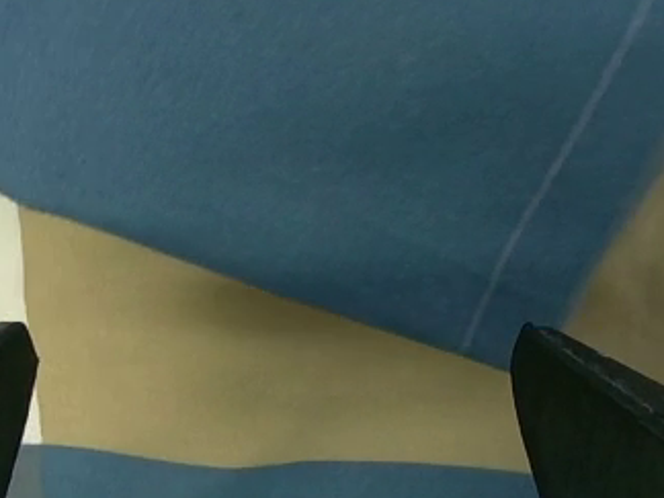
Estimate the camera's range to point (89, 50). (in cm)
Approximately 16.9 centimeters.

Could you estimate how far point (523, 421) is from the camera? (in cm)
Approximately 14.6 centimeters.

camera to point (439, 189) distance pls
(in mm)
Approximately 179 millimeters.

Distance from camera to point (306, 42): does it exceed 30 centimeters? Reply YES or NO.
NO.

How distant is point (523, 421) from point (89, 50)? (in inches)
Approximately 4.5 inches.

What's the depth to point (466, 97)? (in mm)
Approximately 172 millimeters.

